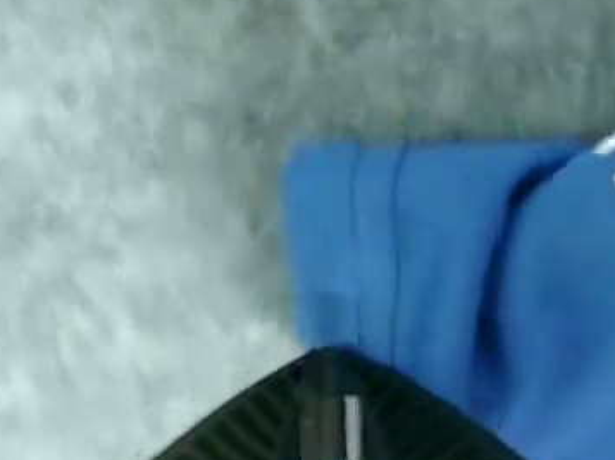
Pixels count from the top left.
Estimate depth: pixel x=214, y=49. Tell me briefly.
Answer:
About 110 mm.
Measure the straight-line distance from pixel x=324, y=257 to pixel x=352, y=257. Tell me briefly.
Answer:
Somewhere around 4 mm.
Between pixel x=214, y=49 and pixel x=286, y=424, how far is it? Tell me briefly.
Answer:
Roughly 54 mm.
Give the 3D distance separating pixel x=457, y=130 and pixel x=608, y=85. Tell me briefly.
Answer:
About 23 mm apart.
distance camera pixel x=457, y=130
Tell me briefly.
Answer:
Roughly 113 mm from the viewpoint.
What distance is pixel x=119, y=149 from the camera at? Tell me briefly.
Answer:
Estimated at 117 mm.
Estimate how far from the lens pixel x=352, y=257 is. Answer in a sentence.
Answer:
The depth is 115 mm.
